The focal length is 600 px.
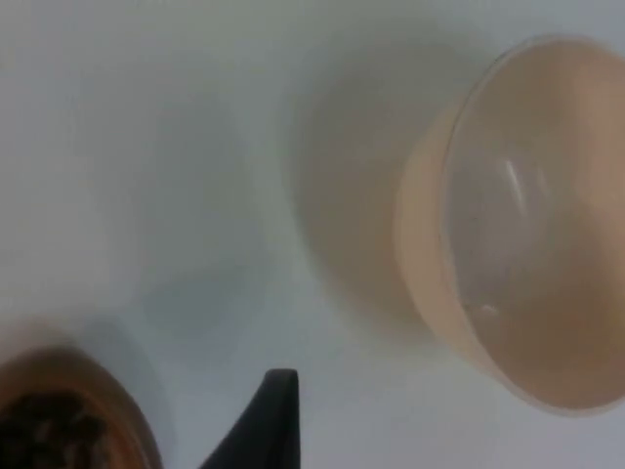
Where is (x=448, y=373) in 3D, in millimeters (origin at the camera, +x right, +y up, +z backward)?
(62, -60, -282)

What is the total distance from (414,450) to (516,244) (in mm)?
108

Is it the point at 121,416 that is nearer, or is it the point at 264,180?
the point at 121,416

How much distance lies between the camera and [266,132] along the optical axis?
0.797ft

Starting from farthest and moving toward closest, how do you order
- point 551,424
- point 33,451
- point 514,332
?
point 551,424
point 514,332
point 33,451

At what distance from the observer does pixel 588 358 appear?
25.7 centimetres

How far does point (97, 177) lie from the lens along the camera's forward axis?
0.213 metres

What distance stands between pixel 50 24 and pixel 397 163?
0.149 metres

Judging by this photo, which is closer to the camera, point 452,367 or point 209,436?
point 209,436

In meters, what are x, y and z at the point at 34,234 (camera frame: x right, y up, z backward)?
(-0.094, 0.004, -0.203)

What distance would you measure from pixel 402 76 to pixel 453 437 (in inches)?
6.66

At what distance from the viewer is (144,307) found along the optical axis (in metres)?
0.218

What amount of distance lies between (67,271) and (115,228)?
0.022m

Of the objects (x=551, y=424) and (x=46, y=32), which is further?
(x=551, y=424)

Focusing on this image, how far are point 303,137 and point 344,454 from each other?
0.135 m

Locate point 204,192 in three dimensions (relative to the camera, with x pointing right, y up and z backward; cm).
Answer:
(-4.3, 2.0, -23.0)

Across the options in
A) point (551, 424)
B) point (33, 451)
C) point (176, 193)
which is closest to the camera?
point (33, 451)

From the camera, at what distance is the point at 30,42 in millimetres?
205

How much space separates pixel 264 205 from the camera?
241mm

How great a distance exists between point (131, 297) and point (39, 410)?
4.7 cm

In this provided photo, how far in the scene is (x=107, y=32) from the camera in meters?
0.216

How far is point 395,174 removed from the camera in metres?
0.271

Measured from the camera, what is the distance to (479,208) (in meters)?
0.286
